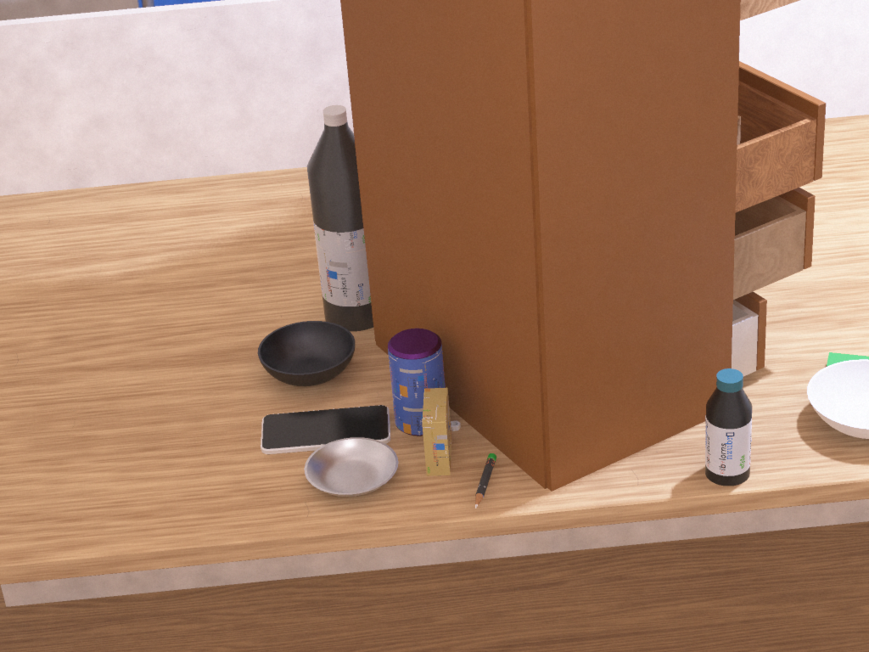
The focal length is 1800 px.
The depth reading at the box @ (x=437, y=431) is 212 centimeters.
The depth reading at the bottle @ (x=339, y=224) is 235 centimeters.
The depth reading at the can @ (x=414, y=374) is 217 centimeters.
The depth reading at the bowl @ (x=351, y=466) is 218 centimeters.
